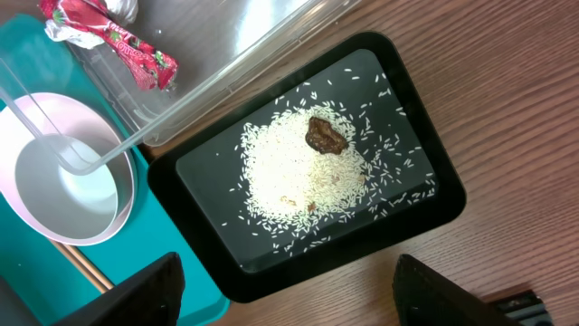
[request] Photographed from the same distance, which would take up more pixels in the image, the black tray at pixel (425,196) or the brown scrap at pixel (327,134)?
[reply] The black tray.
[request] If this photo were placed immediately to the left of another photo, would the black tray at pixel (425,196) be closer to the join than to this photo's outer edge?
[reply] Yes.
